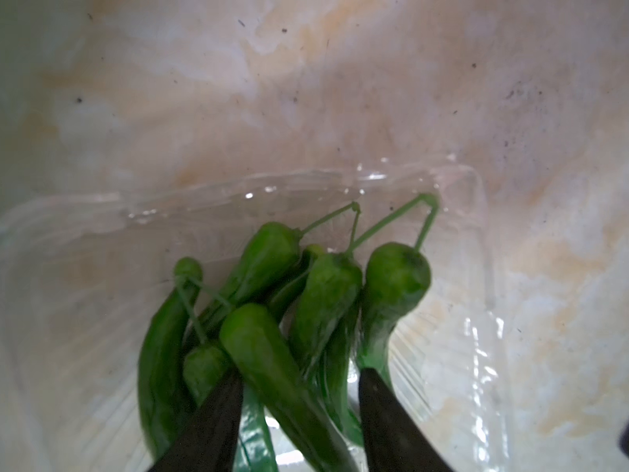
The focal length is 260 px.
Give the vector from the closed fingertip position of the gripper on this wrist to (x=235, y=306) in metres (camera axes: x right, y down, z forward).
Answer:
(-0.023, -0.025, 0.002)

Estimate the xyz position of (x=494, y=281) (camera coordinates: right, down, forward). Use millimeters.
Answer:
(97, 23, 152)

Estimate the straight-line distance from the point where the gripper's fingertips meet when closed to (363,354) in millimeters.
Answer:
31

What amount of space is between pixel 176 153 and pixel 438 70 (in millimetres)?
126

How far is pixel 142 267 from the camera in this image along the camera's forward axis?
4.38 inches

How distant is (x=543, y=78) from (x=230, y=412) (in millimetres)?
199

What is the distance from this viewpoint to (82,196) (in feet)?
0.335

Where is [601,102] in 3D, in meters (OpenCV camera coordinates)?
(0.152, -0.066, 0.151)

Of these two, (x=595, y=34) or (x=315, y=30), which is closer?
(x=315, y=30)

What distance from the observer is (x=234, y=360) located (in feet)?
0.279

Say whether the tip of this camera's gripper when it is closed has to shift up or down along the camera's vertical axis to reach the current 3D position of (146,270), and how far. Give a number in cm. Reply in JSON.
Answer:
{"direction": "up", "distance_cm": 3.5}

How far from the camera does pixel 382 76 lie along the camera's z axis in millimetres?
123

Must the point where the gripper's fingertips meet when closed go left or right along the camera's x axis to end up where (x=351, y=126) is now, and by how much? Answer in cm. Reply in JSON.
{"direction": "right", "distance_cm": 2.3}

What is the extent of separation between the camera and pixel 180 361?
3.80 inches

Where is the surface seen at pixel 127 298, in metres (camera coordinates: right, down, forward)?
(-0.083, 0.026, 0.112)

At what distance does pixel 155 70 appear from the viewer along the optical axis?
10.2cm

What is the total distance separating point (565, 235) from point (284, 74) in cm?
17.2

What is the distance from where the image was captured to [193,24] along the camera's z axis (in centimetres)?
10.3

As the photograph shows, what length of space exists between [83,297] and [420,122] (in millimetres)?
170

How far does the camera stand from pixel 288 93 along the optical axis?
4.53 inches

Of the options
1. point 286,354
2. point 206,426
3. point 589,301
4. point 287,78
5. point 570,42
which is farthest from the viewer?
point 589,301

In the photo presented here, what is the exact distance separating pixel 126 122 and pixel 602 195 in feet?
0.801

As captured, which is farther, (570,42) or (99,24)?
(570,42)

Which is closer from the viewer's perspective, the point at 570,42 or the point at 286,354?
the point at 286,354

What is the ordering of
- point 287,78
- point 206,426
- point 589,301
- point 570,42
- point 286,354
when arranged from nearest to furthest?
point 206,426, point 286,354, point 287,78, point 570,42, point 589,301

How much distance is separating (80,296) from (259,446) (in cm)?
9.5

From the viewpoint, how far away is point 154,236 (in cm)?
11.1
